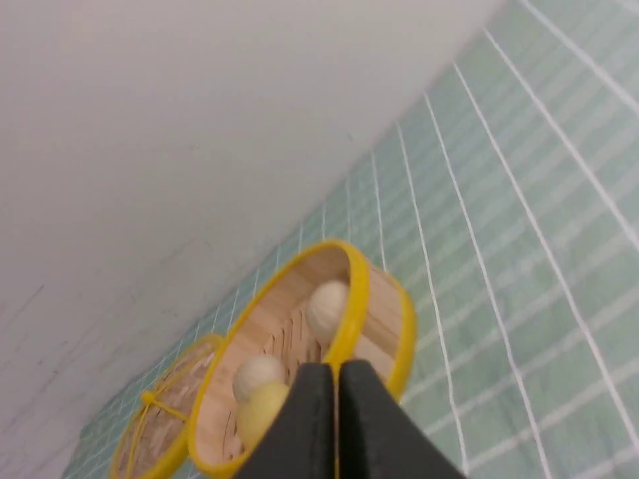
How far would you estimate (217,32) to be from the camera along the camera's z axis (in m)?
0.75

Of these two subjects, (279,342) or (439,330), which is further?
(279,342)

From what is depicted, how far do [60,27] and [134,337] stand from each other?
0.52 meters

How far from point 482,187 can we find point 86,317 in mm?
734

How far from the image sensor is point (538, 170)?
0.50 meters

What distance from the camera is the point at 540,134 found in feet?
1.74

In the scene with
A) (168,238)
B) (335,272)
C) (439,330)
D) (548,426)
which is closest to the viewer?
(548,426)

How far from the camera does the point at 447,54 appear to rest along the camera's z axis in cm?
77.5

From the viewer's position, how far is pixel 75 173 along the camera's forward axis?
2.817ft

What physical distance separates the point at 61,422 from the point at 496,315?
994 millimetres

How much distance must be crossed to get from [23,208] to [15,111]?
15.5 centimetres

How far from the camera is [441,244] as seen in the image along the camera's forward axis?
55.2 cm

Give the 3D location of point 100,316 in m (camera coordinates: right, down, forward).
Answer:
(-0.369, 0.130, 1.013)

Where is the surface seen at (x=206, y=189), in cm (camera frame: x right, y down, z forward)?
(-16.4, -7.3, 87.7)

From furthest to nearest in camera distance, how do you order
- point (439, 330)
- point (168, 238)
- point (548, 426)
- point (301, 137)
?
point (168, 238) → point (301, 137) → point (439, 330) → point (548, 426)

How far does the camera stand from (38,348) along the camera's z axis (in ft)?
3.45

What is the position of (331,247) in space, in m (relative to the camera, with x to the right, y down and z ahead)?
(0.012, 0.007, 0.567)

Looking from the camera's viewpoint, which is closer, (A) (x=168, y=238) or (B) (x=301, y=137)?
(B) (x=301, y=137)

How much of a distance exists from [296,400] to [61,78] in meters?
0.79

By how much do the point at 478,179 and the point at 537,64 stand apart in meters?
0.14

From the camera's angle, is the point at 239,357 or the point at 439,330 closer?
the point at 439,330

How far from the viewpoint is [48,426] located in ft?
3.79

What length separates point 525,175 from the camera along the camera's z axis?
0.51m
